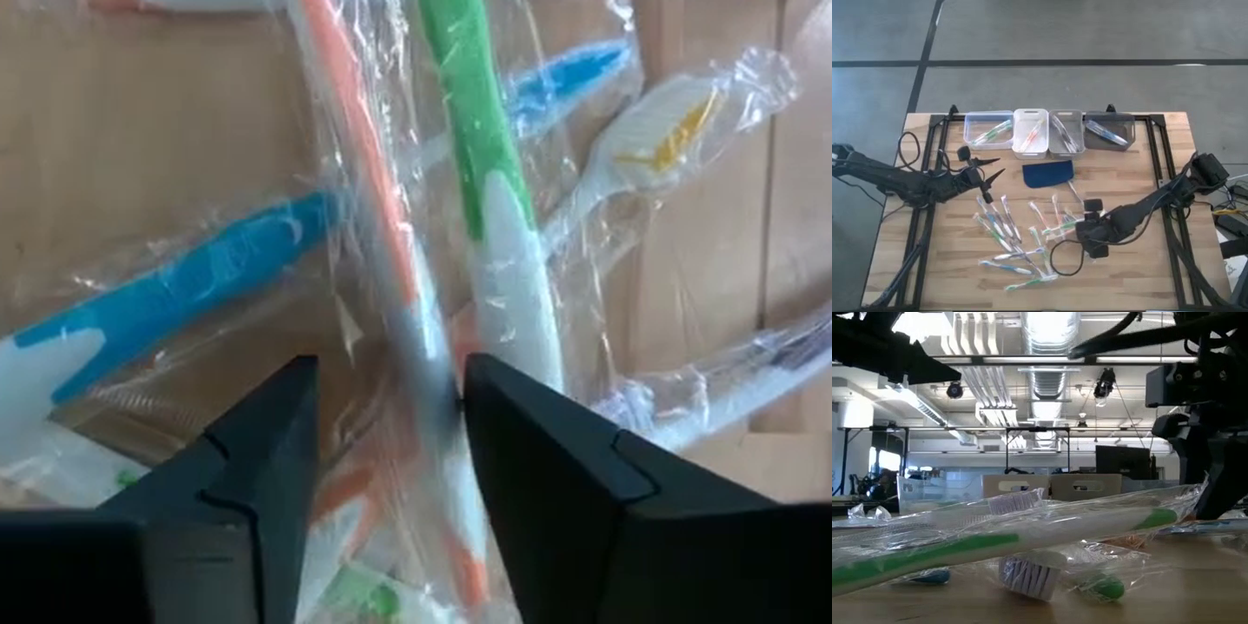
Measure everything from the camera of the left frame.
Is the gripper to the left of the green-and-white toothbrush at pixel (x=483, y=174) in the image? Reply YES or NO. YES
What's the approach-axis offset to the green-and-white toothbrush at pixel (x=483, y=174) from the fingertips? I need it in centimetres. Something like 1.6 cm.
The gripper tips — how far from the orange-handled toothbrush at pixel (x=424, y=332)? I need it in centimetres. 1.0 cm away.
